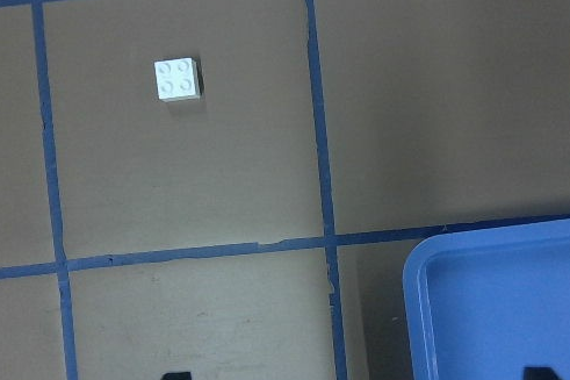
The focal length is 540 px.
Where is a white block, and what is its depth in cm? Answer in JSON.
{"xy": [175, 74], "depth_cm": 45.8}
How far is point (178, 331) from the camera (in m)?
0.479
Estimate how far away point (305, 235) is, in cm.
47.7
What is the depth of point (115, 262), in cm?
47.8
